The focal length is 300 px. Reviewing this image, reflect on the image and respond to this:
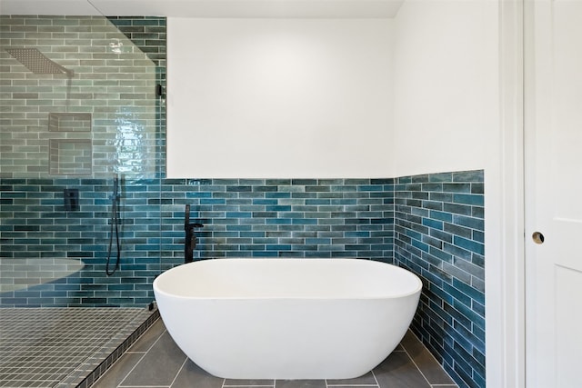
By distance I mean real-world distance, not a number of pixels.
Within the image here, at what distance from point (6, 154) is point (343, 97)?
7.90 ft

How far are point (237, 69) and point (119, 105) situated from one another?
3.43 feet

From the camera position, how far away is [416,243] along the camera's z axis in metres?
2.28

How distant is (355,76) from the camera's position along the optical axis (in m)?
2.74

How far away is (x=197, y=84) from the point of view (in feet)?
8.99

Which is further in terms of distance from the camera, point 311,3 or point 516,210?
point 311,3

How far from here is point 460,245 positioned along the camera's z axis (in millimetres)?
1675

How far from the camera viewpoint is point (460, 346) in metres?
1.68

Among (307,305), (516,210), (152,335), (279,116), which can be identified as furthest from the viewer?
(279,116)

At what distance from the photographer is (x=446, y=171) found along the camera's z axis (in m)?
1.81

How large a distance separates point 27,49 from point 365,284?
2782 mm

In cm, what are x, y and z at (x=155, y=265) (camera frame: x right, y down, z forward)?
(-122, 65, 271)

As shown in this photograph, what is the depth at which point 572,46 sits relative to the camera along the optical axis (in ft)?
3.80

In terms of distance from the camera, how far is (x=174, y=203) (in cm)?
275

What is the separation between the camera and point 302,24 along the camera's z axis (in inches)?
107

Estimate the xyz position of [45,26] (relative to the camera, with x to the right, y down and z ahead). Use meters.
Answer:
(-1.58, -1.08, 1.92)

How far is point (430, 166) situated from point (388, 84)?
1093 millimetres

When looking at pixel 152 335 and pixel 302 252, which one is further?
pixel 302 252

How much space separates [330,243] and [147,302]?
1689 mm

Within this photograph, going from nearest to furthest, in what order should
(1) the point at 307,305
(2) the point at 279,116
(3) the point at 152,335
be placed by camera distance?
(1) the point at 307,305, (3) the point at 152,335, (2) the point at 279,116

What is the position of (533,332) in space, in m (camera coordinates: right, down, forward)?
(1.08, 0.61, 1.33)

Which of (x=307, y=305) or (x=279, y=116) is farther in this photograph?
(x=279, y=116)

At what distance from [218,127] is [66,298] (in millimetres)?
1721
